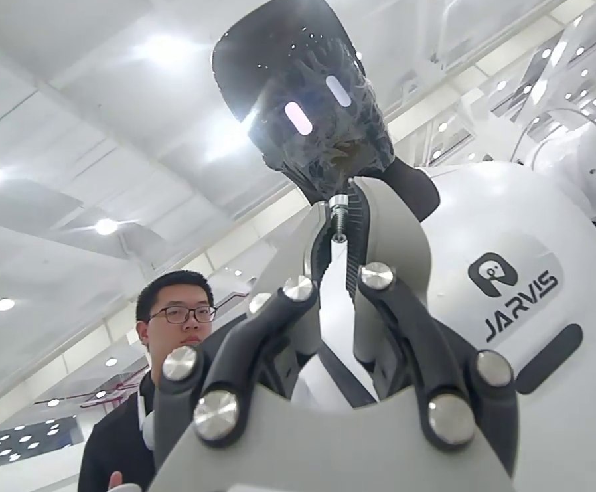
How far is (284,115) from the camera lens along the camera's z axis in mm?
318

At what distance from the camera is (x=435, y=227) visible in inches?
11.27

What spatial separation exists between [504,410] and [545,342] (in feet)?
0.747

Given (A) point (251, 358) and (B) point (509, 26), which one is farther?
(B) point (509, 26)

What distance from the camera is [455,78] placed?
165.26 inches

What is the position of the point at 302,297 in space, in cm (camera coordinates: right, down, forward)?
(0.2, 1.3, 8.8)

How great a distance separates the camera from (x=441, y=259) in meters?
0.266

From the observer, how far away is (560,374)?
23.6 cm

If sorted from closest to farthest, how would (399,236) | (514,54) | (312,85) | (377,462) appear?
(377,462)
(399,236)
(312,85)
(514,54)

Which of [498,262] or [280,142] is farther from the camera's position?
[280,142]

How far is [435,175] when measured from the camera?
34.3 centimetres

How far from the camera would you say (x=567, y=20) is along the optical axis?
3.601 m

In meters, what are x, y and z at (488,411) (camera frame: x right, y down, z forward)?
(0.039, 0.034, 0.064)

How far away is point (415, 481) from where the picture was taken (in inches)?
2.15

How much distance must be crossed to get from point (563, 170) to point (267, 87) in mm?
346

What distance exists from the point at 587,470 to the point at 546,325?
0.398 feet

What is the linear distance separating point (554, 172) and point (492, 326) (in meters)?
0.235

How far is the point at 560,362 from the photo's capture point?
23.5 centimetres

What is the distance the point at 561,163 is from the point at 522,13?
5807 millimetres

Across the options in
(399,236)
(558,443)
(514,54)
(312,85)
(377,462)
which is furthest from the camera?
(514,54)

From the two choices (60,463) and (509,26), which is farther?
(60,463)

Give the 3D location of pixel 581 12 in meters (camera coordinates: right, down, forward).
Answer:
(4.000, -3.259, 3.527)

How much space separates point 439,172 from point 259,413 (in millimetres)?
357
